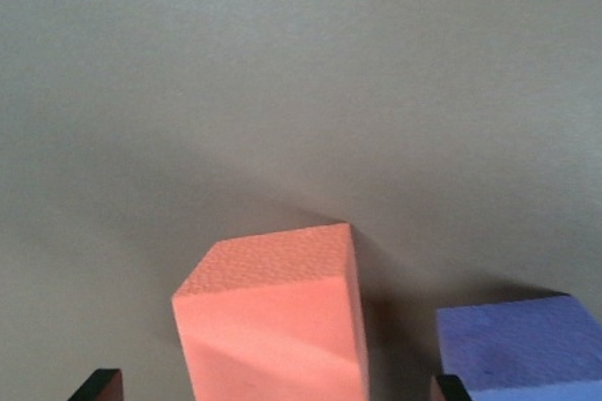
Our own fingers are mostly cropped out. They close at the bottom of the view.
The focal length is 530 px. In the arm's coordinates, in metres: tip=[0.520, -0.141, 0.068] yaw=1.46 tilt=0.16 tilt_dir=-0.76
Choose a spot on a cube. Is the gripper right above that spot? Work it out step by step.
Cube: at (274, 335)
Where the gripper would land: (283, 379)
Offset right in the image ≈ -0.003 m
Offset up in the image ≈ 0.016 m
Image right, in the arm's axes = (cos(yaw), sin(yaw)) = (cos(1.46), sin(1.46)) = (0.111, 0.994)
Image up, in the arm's axes = (-sin(yaw), cos(yaw)) = (-0.994, 0.111)
Move = offset right × image right + offset up × image up = -0.003 × (0.111, 0.994) + 0.016 × (-0.994, 0.111) = (-0.016, -0.001) m
New position = tip + move = (0.520, -0.141) + (-0.016, -0.001) = (0.504, -0.142) m
Distance to move = √((-0.016)² + (-0.001)²) = 0.016 m
Lined up (within 0.02 m)? 0.016 < 0.02, so yes
